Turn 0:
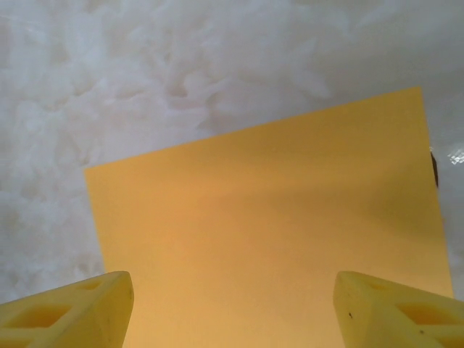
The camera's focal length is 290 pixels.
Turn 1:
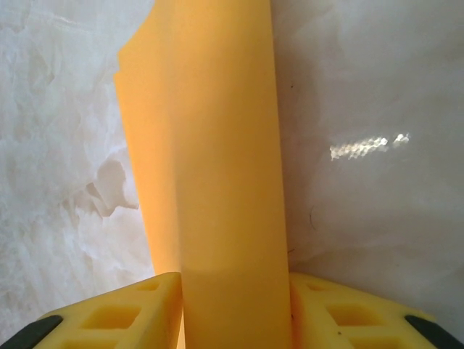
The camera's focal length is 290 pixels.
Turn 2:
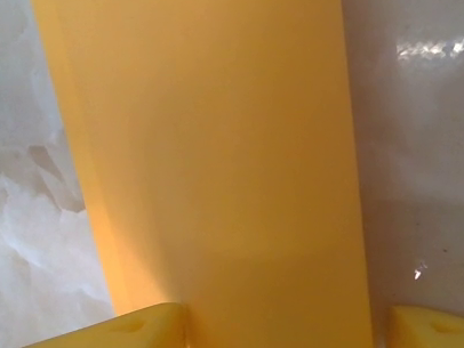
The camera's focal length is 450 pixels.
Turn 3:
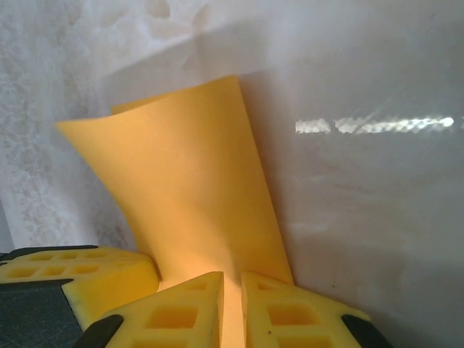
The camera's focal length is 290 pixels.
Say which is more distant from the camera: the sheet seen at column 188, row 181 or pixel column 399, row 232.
the sheet seen at column 188, row 181
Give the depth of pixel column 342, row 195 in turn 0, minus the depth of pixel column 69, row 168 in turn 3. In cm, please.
-7.4 centimeters
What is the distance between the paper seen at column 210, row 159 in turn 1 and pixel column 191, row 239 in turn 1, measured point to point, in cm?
2.4 centimeters
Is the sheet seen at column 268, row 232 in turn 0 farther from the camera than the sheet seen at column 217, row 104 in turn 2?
yes
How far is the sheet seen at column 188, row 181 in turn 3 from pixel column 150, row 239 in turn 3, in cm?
4.9 centimeters
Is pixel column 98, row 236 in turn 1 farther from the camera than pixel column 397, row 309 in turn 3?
yes
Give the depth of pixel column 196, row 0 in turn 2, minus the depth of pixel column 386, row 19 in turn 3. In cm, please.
3.8 centimeters
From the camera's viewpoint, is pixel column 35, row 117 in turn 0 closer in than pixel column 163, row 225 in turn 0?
no
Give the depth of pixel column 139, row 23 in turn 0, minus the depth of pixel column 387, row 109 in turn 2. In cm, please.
7.6 centimeters
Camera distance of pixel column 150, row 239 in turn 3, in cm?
13.3 centimeters
